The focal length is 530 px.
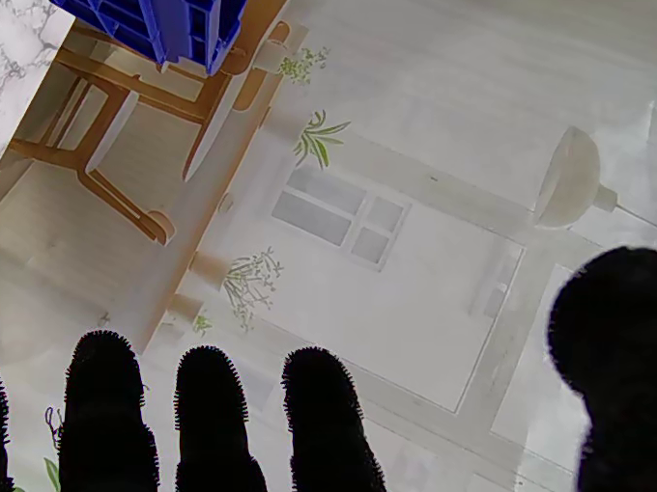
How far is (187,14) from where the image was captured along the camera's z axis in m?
0.198

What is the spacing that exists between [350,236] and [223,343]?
20.5cm

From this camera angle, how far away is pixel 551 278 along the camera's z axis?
69.1 centimetres

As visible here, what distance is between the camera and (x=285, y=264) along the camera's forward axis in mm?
656

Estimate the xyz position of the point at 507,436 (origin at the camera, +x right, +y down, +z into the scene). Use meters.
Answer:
(0.200, 0.219, 0.641)

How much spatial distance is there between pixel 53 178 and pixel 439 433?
574 mm

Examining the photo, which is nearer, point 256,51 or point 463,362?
point 463,362

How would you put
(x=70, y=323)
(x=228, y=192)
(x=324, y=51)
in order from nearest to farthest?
(x=70, y=323) → (x=228, y=192) → (x=324, y=51)

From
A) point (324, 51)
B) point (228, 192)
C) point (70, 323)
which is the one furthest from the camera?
point (324, 51)

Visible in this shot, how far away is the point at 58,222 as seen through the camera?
0.634 metres

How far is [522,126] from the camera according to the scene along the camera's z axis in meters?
0.736

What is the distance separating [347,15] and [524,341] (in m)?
0.484

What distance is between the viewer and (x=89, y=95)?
26.43 inches

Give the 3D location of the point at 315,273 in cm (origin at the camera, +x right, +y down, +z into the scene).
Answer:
(-1.9, 3.4, 65.6)

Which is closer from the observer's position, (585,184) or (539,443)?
(539,443)

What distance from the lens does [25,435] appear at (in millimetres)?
531

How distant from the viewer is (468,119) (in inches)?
28.68

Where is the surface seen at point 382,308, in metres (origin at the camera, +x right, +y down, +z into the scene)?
(0.061, 0.076, 0.655)

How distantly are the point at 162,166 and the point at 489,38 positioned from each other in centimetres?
47.7

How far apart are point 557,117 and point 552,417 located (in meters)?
0.377

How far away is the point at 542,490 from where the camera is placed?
63.5 cm

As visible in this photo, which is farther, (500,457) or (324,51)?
(324,51)

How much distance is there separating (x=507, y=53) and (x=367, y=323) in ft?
1.370
